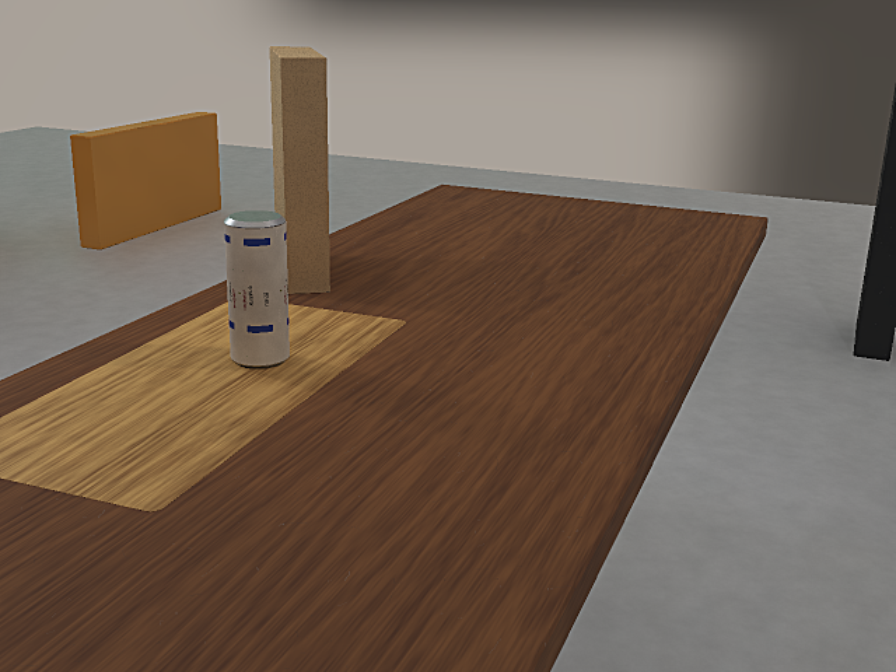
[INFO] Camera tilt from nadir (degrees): 71
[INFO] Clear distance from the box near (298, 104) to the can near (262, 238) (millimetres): 178
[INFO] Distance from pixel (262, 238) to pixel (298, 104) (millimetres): 248
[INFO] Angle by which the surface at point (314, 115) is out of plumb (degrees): 0
